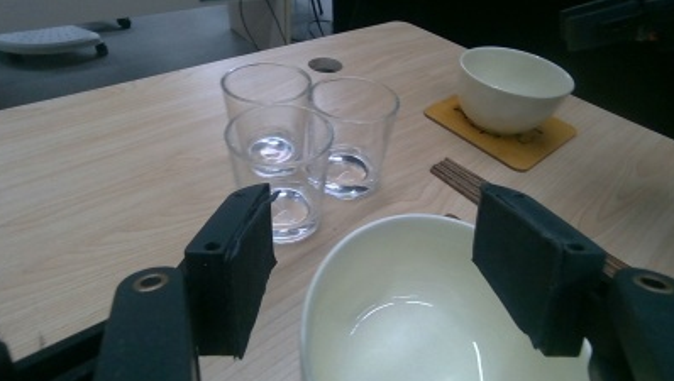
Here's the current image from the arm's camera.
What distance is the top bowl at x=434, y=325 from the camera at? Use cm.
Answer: 19.7 cm
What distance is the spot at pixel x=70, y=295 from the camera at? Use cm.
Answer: 24.2 cm
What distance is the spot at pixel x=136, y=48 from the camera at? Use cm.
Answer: 175.9 cm
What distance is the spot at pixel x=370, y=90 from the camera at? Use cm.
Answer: 31.7 cm
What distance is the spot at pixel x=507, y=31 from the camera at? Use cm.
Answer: 100.9 cm
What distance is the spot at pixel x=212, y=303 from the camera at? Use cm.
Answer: 6.9 cm
